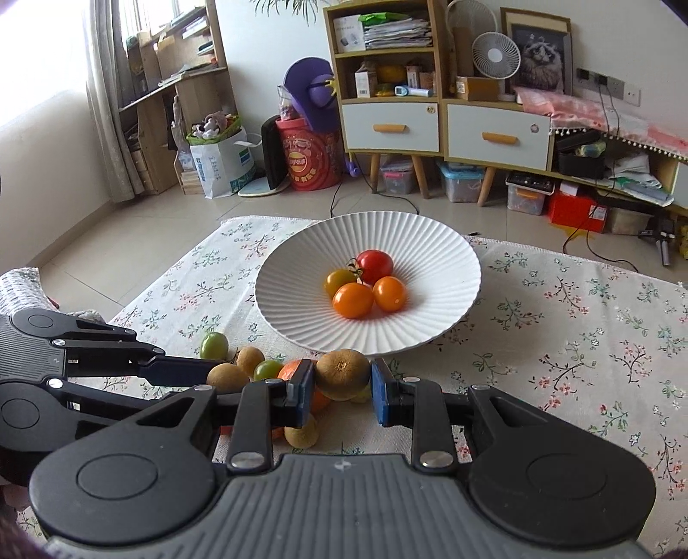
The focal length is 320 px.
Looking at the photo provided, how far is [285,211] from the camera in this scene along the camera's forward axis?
1259 millimetres

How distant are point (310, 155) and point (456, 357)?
1.230m

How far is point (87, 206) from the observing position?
1.645 metres

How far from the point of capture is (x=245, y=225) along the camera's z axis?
487mm

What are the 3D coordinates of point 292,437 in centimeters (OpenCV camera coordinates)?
(-3.2, 9.6, 19.4)

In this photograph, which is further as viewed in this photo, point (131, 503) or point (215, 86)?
point (215, 86)

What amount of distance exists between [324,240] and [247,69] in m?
1.536

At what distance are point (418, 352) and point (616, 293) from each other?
0.253m

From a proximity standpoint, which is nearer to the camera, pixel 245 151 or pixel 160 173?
pixel 245 151

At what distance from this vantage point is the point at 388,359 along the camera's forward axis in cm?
24.9

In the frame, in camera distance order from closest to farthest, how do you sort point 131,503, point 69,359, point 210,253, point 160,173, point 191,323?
point 131,503 → point 69,359 → point 191,323 → point 210,253 → point 160,173

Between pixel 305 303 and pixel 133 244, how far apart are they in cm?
145.0

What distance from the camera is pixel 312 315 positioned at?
27.9 cm

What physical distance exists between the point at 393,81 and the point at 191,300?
3.614ft

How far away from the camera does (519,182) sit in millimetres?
952

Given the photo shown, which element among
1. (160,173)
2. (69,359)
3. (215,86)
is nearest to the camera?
(69,359)

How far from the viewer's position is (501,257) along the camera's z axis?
12.98 inches

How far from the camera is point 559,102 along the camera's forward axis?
717 millimetres

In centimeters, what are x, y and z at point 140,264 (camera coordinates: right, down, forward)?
(-84.5, -11.8, 115.6)

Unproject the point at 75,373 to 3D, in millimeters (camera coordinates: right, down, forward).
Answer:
(-138, 42, 120)

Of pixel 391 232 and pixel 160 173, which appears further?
pixel 160 173

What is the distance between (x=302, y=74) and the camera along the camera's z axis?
41.58 inches

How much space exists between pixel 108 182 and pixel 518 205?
2.478 meters
